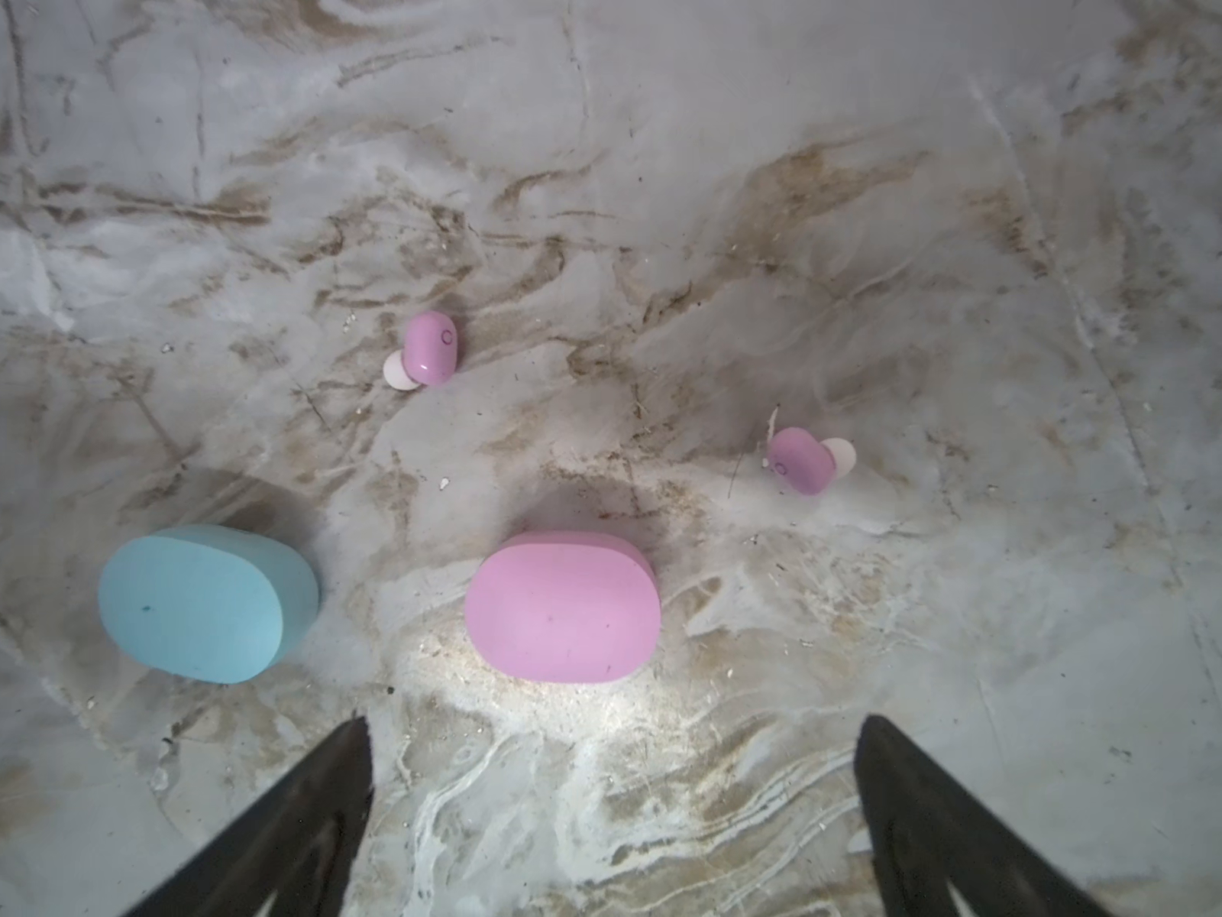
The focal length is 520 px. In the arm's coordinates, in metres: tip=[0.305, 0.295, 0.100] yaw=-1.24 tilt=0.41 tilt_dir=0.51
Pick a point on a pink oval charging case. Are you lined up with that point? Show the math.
Pink oval charging case: pixel (561, 609)
Going straight down, the gripper lands at: (623, 623)
Offset right in the image ≈ -0.018 m
Offset up in the image ≈ 0.004 m
Image right, in the arm's axes = (cos(yaw), sin(yaw)) = (cos(-1.24), sin(-1.24)) = (0.325, -0.946)
Image up, in the arm's axes = (-sin(yaw), cos(yaw)) = (0.946, 0.325)
Move = offset right · image right + offset up · image up = -0.018 · (0.325, -0.946) + 0.004 · (0.946, 0.325) = (-0.002, 0.018) m
Target = tip + move = (0.305, 0.295) + (-0.002, 0.018) = (0.303, 0.313) m
Length of the move = √((-0.002)² + 0.018²) = 0.018 m
Lined up (within 0.02 m)? 0.018 < 0.02, so yes
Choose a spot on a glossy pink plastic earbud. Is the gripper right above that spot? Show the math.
Glossy pink plastic earbud: pixel (424, 364)
Going straight down, the gripper lands at: (623, 623)
Offset right in the image ≈ -0.062 m
Offset up in the image ≈ 0.072 m
Image right, in the arm's axes = (cos(yaw), sin(yaw)) = (cos(-1.24), sin(-1.24)) = (0.325, -0.946)
Image up, in the arm's axes = (-sin(yaw), cos(yaw)) = (0.946, 0.325)
Move = offset right · image right + offset up · image up = -0.062 · (0.325, -0.946) + 0.072 · (0.946, 0.325) = (0.048, 0.082) m
Target = tip + move = (0.305, 0.295) + (0.048, 0.082) = (0.353, 0.377) m
Length of the move = √(0.048² + 0.082²) = 0.095 m
Lined up (within 0.02 m)? 0.095 ≥ 0.02, so no
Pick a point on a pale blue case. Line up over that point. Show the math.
Pale blue case: pixel (210, 594)
Going straight down, the gripper lands at: (623, 623)
Offset right in the image ≈ -0.125 m
Offset up in the image ≈ 0.007 m
Image right, in the arm's axes = (cos(yaw), sin(yaw)) = (cos(-1.24), sin(-1.24)) = (0.325, -0.946)
Image up, in the arm's axes = (-sin(yaw), cos(yaw)) = (0.946, 0.325)
Move = offset right · image right + offset up · image up = -0.125 · (0.325, -0.946) + 0.007 · (0.946, 0.325) = (-0.034, 0.121) m
Target = tip + move = (0.305, 0.295) + (-0.034, 0.121) = (0.271, 0.416) m
Length of the move = √((-0.034)² + 0.121²) = 0.126 m
Lined up before the move (within 0.02 m)? 0.126 ≥ 0.02, so no
